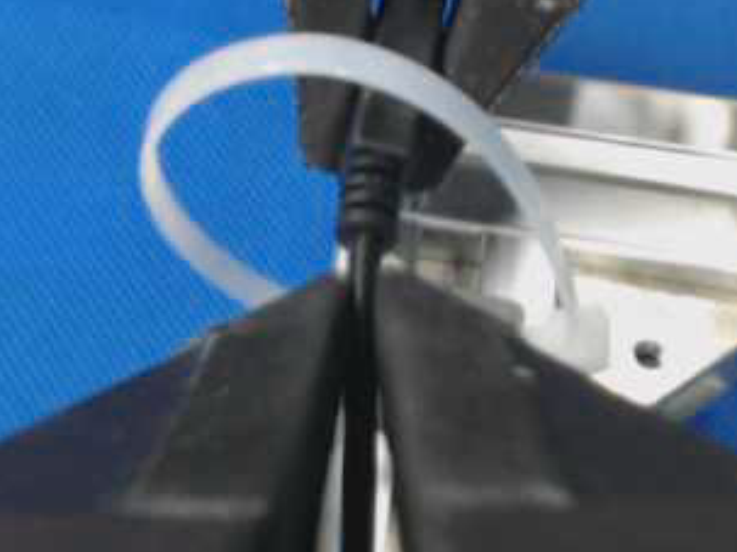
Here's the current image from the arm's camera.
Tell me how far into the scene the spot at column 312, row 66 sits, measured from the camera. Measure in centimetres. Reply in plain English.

Measured from the camera, the spot at column 312, row 66 is 14 cm away.

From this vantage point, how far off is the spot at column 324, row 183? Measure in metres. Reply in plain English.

From the lens, the spot at column 324, row 183 is about 0.24 m away.

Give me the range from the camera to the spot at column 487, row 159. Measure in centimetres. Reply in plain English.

In camera coordinates, the spot at column 487, row 159 has a depth of 15 cm.

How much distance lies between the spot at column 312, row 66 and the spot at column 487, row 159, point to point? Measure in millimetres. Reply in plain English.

The spot at column 312, row 66 and the spot at column 487, row 159 sit about 20 mm from each other.

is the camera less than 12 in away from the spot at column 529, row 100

yep

